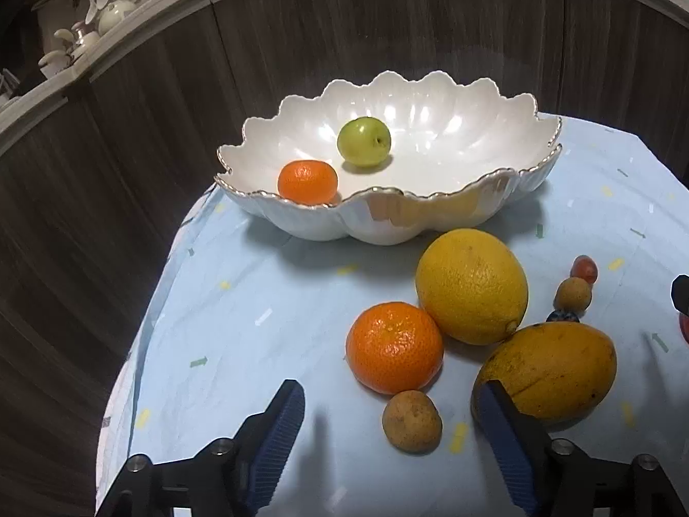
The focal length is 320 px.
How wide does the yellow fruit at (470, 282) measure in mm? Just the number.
49
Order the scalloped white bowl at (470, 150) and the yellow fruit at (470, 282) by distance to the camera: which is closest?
yellow fruit
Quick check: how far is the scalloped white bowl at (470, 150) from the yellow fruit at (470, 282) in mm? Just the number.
212
